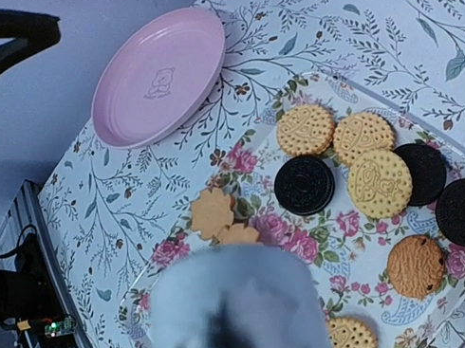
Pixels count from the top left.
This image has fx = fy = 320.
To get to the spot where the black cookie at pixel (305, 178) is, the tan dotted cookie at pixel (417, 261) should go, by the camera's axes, 7 cm left, 6 cm up and 4 cm forward.
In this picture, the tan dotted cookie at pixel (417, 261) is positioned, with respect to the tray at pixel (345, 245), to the right.
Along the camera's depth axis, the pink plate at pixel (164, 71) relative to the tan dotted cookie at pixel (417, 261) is farther.
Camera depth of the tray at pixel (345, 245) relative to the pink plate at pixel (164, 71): closer.
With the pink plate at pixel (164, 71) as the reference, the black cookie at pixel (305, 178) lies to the right in the picture.
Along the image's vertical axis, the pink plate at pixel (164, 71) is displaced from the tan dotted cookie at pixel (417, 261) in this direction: up.
